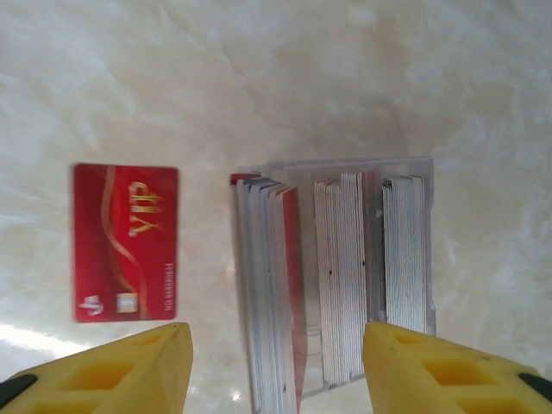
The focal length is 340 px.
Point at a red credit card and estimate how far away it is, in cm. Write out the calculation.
Position in the image: (125, 206)
Edge pixels: (125, 166), (125, 320)
Size in pixels = 320 − 166 = 154 px
Real size ≈ 8.5 cm
Distance from the camera = focal length × real size / size in pixels = 340 × 8.5 / 154 = 18.8 cm
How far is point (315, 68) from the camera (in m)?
0.197
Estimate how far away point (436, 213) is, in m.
0.223
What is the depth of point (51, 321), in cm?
17.9
